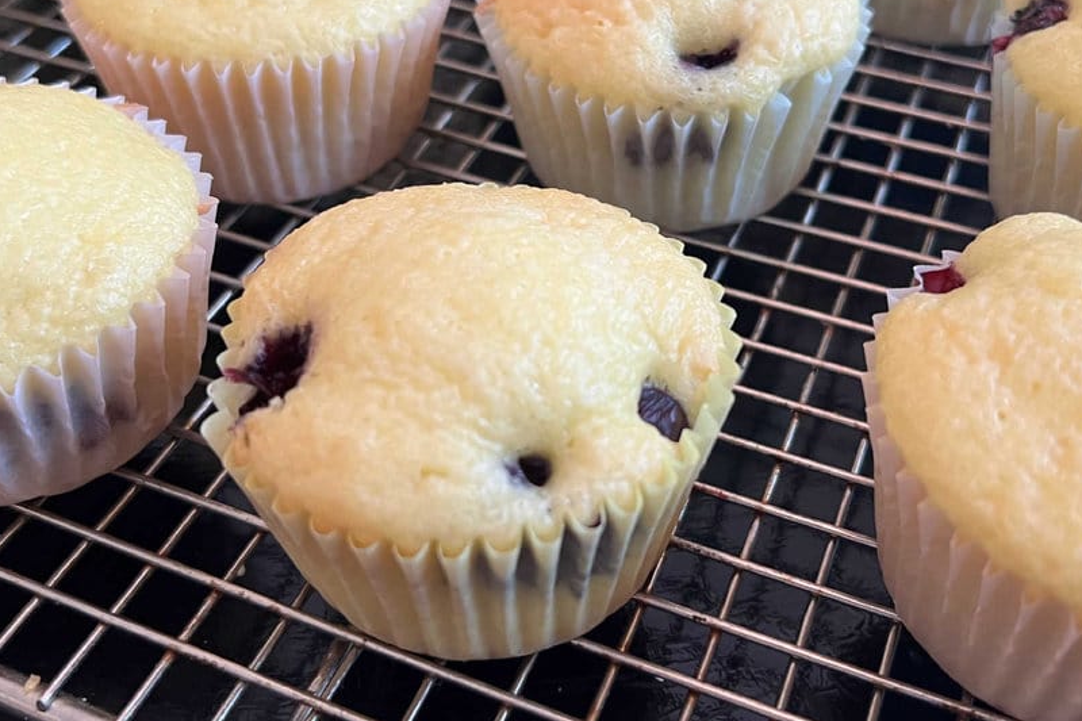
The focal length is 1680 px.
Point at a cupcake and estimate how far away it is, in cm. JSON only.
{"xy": [474, 409], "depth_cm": 21.8}
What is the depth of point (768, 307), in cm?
28.8
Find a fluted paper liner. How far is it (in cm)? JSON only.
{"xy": [486, 571], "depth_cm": 21.8}
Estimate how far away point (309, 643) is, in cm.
24.4
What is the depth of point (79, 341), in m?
0.24
